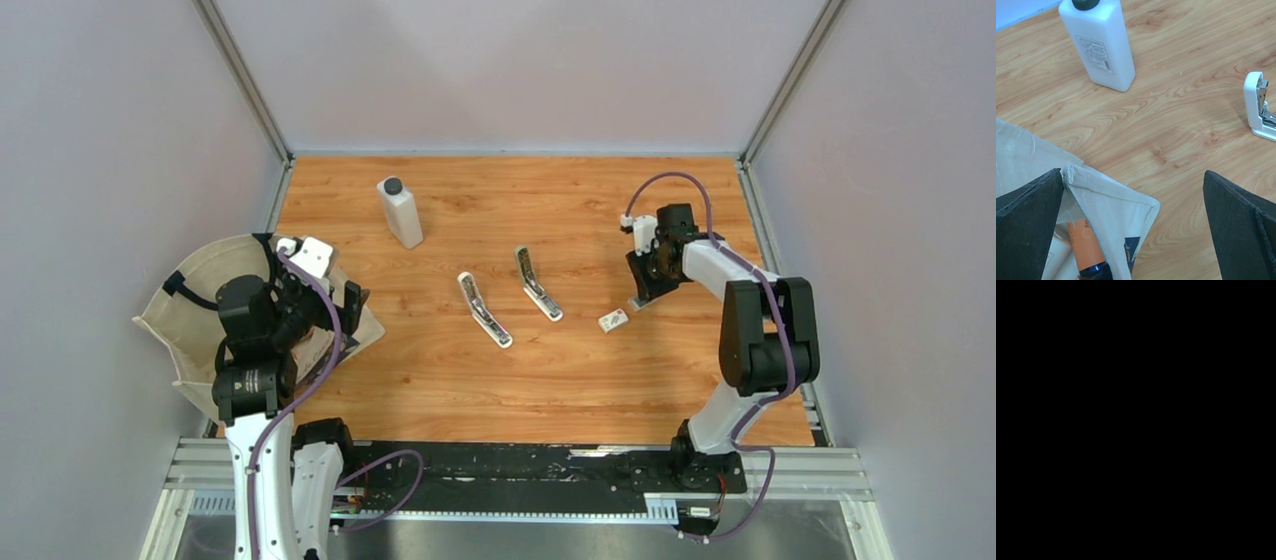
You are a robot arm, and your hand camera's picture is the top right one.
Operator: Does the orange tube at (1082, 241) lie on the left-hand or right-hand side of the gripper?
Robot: Left
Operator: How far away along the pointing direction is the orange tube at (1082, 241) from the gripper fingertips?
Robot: 3.0cm
